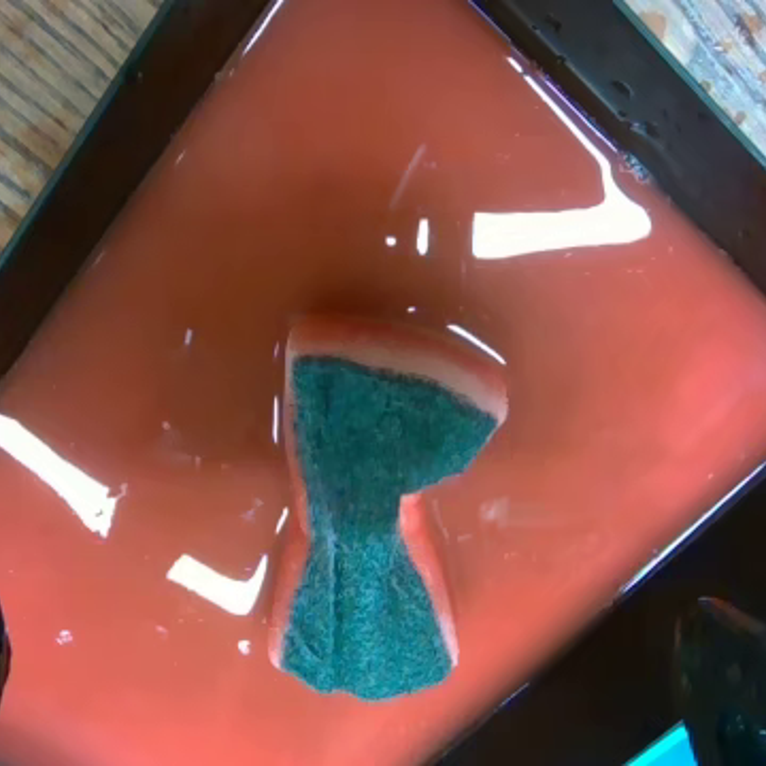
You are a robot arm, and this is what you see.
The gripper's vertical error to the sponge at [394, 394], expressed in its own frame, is 0.5 centimeters up.
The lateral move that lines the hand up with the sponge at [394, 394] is 1.2 centimeters to the right.
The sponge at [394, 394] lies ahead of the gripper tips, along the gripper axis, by 6.2 centimeters.
